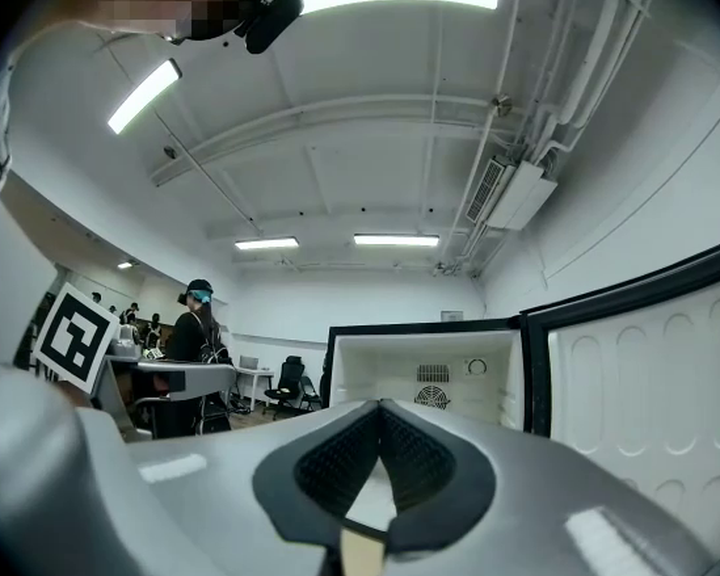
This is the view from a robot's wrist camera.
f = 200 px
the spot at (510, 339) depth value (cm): 28.1
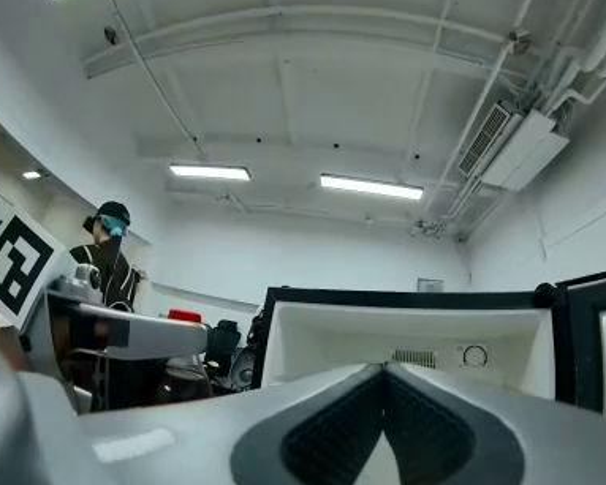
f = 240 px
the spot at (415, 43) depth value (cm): 158.0
